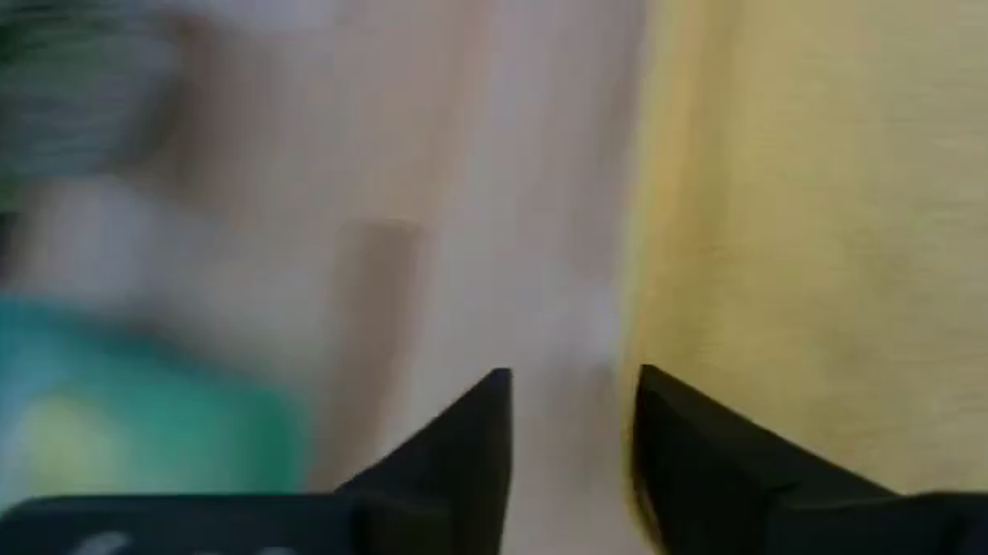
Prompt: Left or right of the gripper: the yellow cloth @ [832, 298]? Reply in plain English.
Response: To reach the yellow cloth @ [832, 298], the hand has to go right.

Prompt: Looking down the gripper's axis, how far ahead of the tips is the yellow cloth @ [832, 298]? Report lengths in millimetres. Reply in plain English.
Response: The forward offset of the yellow cloth @ [832, 298] from the gripper's fingertips along the approach axis is 18 mm.

